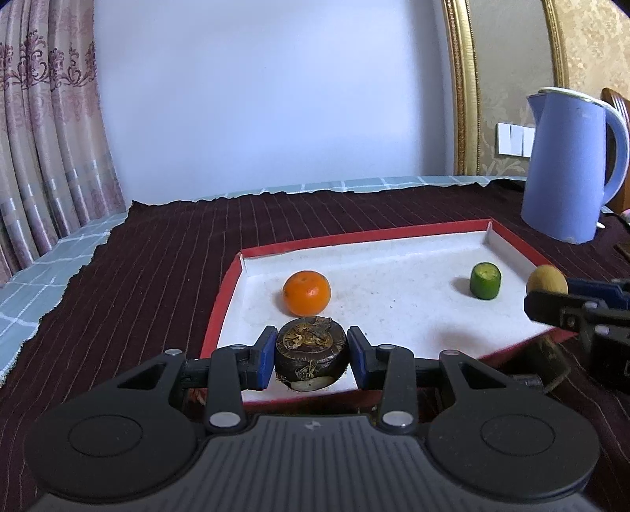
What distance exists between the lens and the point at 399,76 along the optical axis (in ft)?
2.330

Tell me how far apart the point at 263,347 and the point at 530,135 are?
91.6cm

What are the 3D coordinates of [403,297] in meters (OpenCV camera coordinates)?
(0.086, 0.034, 0.271)

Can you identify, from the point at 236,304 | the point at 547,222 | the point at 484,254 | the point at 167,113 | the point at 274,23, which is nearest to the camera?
the point at 236,304

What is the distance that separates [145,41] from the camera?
69.6 centimetres

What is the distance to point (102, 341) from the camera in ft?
0.808

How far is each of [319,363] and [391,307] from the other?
0.159 metres

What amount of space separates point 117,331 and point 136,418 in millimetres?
269

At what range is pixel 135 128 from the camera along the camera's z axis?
34.02 inches

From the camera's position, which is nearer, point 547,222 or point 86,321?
point 86,321

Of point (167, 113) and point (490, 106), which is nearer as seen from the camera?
point (490, 106)

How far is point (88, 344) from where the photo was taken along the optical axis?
0.242m

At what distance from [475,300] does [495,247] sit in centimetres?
11.3

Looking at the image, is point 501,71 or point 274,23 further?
point 274,23

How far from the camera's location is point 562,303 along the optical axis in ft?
0.373

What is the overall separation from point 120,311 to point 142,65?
37.65 inches

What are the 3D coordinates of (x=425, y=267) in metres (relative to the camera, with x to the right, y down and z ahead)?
(0.124, 0.006, 0.308)

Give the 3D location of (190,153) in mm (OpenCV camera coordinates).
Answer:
(-419, -373, 902)

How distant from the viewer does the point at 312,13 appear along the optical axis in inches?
25.16

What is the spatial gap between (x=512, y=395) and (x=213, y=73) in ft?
3.333

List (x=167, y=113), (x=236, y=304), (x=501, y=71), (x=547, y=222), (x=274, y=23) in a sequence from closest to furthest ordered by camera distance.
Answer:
(x=236, y=304) < (x=547, y=222) < (x=501, y=71) < (x=274, y=23) < (x=167, y=113)

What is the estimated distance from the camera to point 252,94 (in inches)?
31.14

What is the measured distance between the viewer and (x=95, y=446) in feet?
0.136
